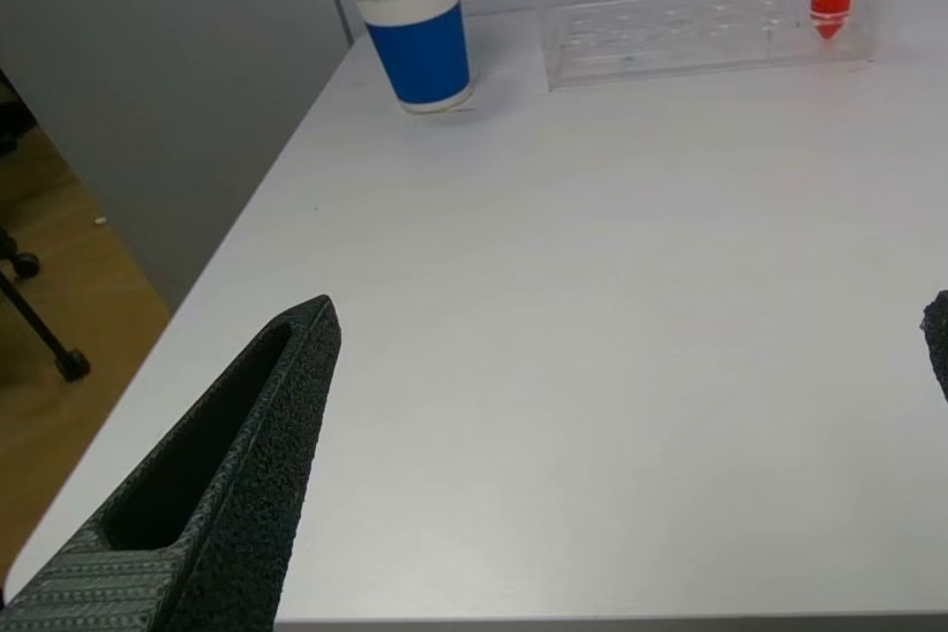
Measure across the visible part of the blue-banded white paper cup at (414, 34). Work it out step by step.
Physical size ≈ 6.6 cm
Edges: (373, 40), (464, 29)
Size in the image = √((464 − 373)² + (40 − 29)²) = 92 px
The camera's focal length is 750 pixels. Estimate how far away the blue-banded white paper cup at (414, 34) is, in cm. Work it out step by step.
Depth = focal length × physical size ÷ size in the image = 750 × 6.6 ÷ 92 = 53.8 cm
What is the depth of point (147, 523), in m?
0.080
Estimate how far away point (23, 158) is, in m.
2.548
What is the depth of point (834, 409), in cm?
31.9
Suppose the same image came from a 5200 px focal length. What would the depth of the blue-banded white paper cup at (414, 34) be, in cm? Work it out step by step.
Depth = focal length × physical size ÷ size in the image = 5200 × 6.6 ÷ 92 = 373.0 cm
